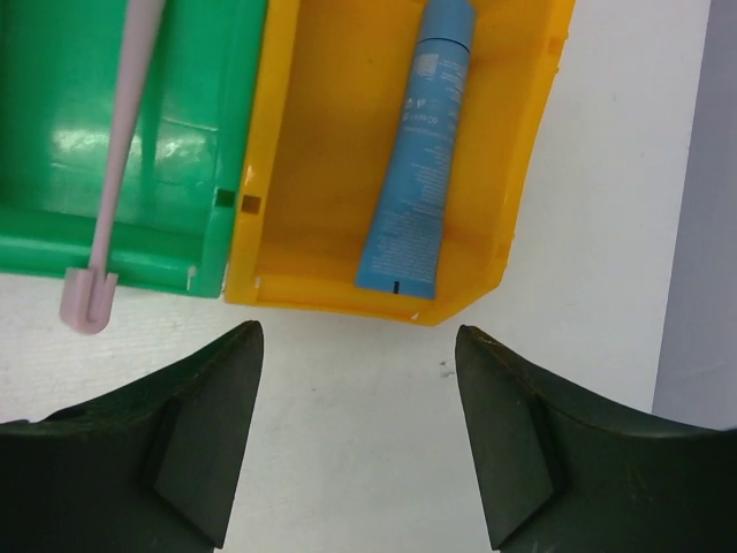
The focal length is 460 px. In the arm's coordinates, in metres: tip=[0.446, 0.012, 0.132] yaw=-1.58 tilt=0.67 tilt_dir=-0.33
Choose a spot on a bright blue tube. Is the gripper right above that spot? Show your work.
Bright blue tube: pixel (405, 236)
Spot straight below the gripper: (321, 278)
Gap right in the image ~ 0.044 m
Gap up in the image ~ 0.018 m
Image right, in the arm's axes = (cos(yaw), sin(yaw)) = (cos(-1.58), sin(-1.58)) = (-0.009, -1.000)
Image up, in the arm's axes = (-sin(yaw), cos(yaw)) = (1.000, -0.009)
Move = gap right * image right + gap up * image up = 0.044 * (-0.009, -1.000) + 0.018 * (1.000, -0.009) = (0.018, -0.044) m
Target = tip + move = (0.446, 0.012) + (0.018, -0.044) = (0.464, -0.032) m
Length of the move = sqrt(0.018**2 + (-0.044)**2) = 0.048 m
Lined up (within 0.02 m)? 0.048 >= 0.02, so no
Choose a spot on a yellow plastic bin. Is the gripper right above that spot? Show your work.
Yellow plastic bin: pixel (336, 57)
Spot straight below the gripper: (321, 278)
Gap right in the image ~ 0.016 m
Gap up in the image ~ 0.110 m
Image right, in the arm's axes = (cos(yaw), sin(yaw)) = (cos(-1.58), sin(-1.58)) = (-0.009, -1.000)
Image up, in the arm's axes = (-sin(yaw), cos(yaw)) = (1.000, -0.009)
Move = gap right * image right + gap up * image up = 0.016 * (-0.009, -1.000) + 0.110 * (1.000, -0.009) = (0.110, -0.017) m
Target = tip + move = (0.446, 0.012) + (0.110, -0.017) = (0.556, -0.005) m
Length of the move = sqrt(0.110**2 + (-0.017)**2) = 0.111 m
Lined up (within 0.02 m)? 0.111 >= 0.02, so no
